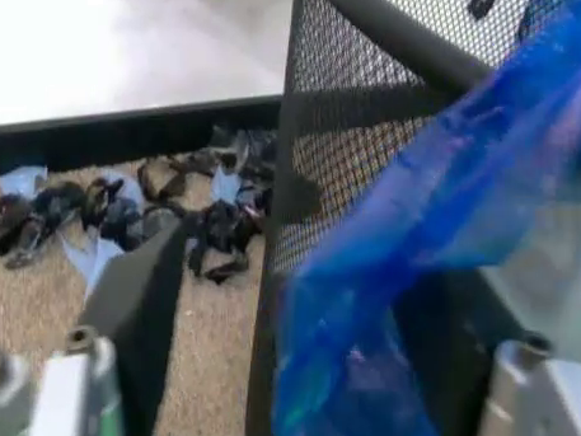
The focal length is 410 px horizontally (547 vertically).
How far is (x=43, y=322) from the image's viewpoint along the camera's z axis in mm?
343

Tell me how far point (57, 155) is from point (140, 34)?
138 mm

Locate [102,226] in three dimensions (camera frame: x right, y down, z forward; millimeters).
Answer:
(-188, 6, 396)

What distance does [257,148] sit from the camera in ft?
1.78

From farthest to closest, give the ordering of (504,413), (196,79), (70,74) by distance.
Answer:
(196,79) → (70,74) → (504,413)

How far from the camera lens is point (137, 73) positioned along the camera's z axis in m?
0.45

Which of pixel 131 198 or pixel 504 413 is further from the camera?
pixel 131 198

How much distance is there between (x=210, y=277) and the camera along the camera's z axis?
0.41m

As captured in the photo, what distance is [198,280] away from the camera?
0.41 m

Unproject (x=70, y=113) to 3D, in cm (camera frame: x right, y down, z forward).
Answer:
(-24.2, -8.7, 43.8)

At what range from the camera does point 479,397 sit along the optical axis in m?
0.09

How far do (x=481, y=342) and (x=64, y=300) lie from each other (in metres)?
0.37

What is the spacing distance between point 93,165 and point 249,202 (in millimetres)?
187

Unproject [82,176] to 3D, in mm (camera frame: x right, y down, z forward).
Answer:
(-240, -37, 457)

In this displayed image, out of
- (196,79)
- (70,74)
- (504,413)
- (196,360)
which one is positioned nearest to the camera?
(504,413)

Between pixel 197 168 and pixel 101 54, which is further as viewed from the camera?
pixel 197 168

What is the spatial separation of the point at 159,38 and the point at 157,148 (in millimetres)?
99

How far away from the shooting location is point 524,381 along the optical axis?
0.262 feet

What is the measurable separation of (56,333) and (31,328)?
2.2 cm

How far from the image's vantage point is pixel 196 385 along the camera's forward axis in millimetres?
343

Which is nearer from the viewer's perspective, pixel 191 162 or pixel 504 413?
pixel 504 413

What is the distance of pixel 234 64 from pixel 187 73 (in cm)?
5.9

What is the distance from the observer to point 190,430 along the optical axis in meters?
0.32
